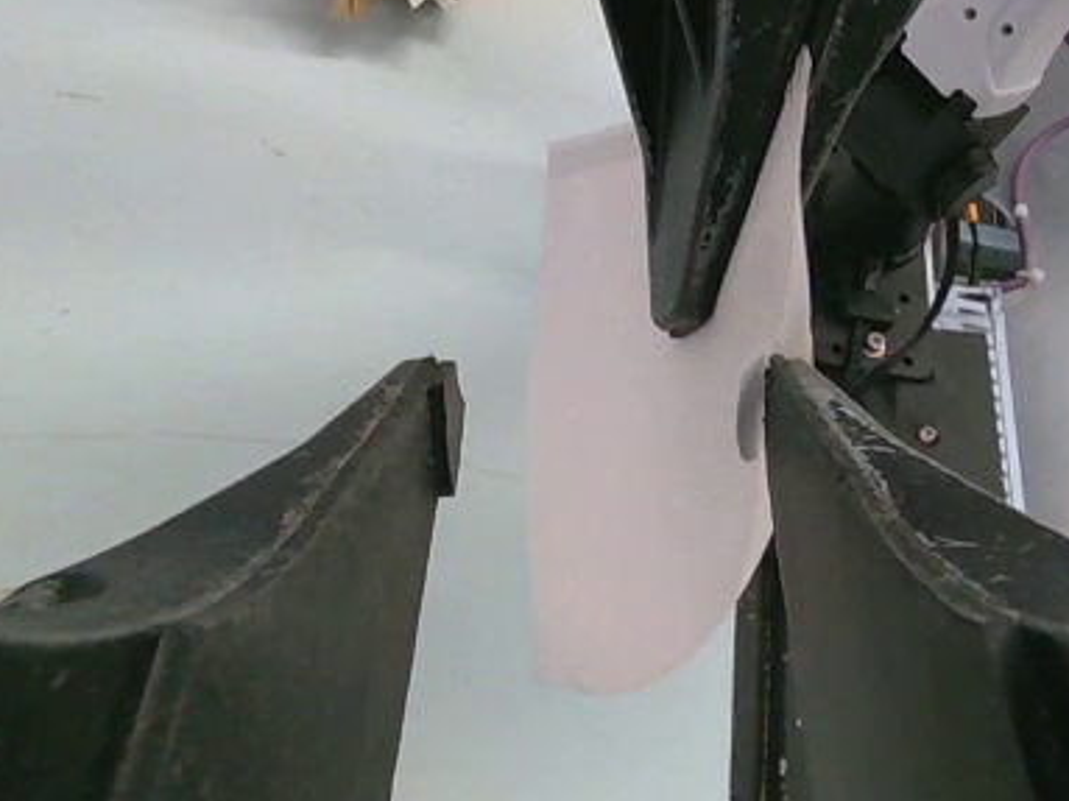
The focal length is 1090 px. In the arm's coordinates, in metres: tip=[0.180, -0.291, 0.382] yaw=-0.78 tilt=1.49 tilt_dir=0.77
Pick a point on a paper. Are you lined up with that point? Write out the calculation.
Paper: pixel (651, 517)
Where the gripper would land, going straight down: (554, 547)
Offset right in the picture ≈ 0.015 m
Offset up in the picture ≈ -0.001 m
Picture right, in the arm's axes = (cos(yaw), sin(yaw)) = (cos(-0.78), sin(-0.78)) = (0.711, -0.703)
Picture up, in the arm's axes = (-sin(yaw), cos(yaw)) = (0.703, 0.711)
Move = offset right × picture right + offset up × picture up = 0.015 × (0.711, -0.703) + (-0.001) × (0.703, 0.711) = (0.010, -0.011) m
New position = tip + move = (0.180, -0.291) + (0.010, -0.011) = (0.190, -0.302) m
Distance to move = √(0.010² + (-0.011)²) = 0.015 m
Lined up (within 0.02 m)? 0.015 < 0.02, so yes
